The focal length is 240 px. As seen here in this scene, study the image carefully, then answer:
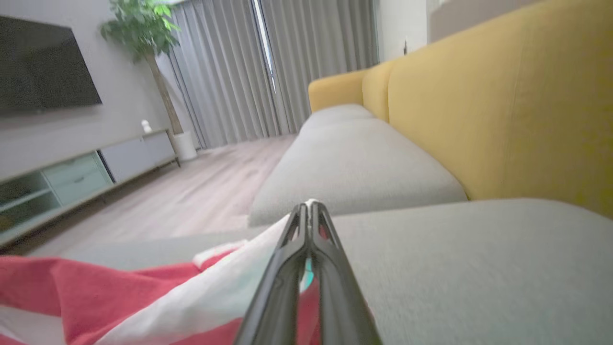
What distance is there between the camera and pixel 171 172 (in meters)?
2.75

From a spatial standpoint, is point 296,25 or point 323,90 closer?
point 323,90

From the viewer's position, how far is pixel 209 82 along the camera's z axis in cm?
351.5

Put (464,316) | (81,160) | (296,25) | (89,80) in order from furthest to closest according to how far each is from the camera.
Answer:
(296,25)
(89,80)
(81,160)
(464,316)

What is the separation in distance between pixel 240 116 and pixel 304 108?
3.343 ft

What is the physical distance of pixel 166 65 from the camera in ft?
11.09

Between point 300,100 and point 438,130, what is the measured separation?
303.9 cm

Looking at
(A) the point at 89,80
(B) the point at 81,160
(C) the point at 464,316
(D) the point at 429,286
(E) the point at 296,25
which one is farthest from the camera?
(E) the point at 296,25

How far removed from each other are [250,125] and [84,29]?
208.3 cm

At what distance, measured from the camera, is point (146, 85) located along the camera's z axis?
2964 millimetres

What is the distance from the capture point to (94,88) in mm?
2208

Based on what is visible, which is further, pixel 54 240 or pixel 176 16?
pixel 176 16

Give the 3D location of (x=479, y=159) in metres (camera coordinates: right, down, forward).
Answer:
(0.391, -0.073, 0.526)

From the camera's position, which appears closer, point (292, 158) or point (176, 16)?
point (292, 158)

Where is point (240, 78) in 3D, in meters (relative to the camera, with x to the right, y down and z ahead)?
(-0.980, -1.667, 3.456)

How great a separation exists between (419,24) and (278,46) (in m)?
2.23

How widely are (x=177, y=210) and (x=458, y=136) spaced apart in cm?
168.1

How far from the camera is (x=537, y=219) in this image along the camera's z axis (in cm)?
33.2

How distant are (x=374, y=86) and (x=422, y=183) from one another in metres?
1.41

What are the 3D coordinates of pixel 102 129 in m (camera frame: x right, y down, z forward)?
(-2.074, -0.634, 2.331)

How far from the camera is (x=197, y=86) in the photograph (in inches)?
139.72

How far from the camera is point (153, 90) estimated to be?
3062mm

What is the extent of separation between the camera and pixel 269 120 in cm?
365.1
